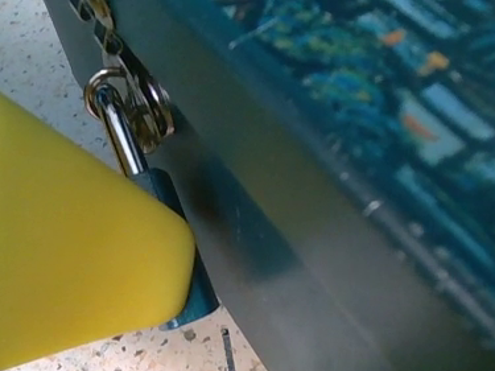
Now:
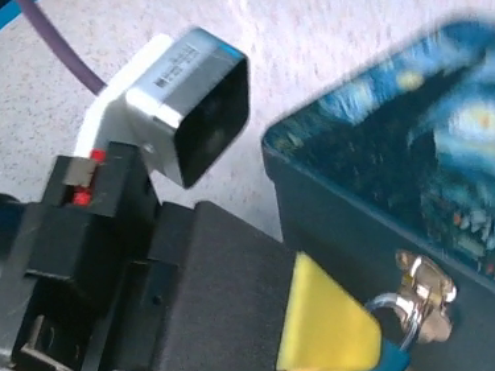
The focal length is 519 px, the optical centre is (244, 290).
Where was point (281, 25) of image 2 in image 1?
out of view
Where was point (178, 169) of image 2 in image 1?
out of view
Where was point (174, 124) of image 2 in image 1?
out of view
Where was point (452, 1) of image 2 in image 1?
out of view
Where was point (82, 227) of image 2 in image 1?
out of view
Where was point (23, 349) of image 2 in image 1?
moved
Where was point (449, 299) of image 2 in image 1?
moved
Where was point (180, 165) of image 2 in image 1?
out of view
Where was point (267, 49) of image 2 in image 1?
out of view
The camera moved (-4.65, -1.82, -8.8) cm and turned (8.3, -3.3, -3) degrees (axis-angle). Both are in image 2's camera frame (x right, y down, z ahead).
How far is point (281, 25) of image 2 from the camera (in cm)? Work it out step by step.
In image 1: out of view, so can't triangulate
Depth: about 41.0 cm
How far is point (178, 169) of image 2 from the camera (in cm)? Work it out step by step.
In image 1: out of view, so can't triangulate
Depth: about 18.9 cm
